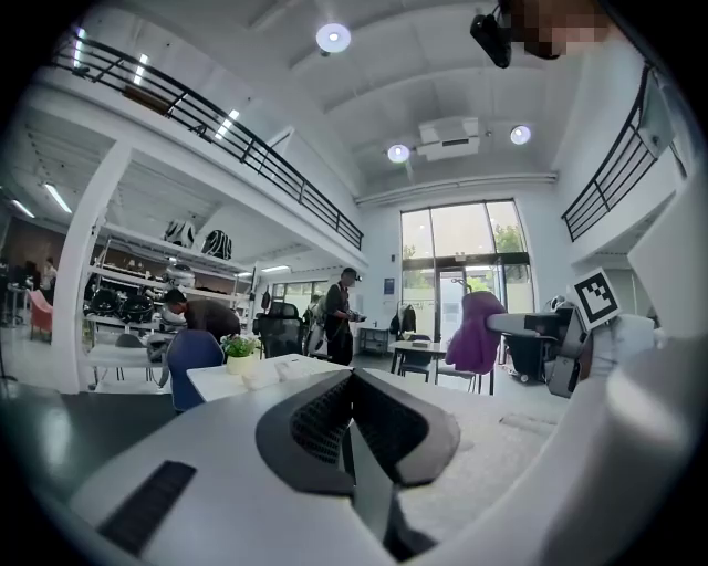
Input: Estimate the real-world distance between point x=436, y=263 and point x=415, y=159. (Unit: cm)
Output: 303.5 centimetres
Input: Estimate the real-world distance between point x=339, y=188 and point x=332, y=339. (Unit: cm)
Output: 403.4 centimetres
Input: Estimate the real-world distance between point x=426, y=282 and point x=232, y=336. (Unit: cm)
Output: 442.3 centimetres
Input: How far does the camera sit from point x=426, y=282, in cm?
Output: 426.4 centimetres
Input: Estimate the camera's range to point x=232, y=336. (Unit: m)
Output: 0.690 metres
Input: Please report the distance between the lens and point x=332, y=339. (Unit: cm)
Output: 210.1 centimetres
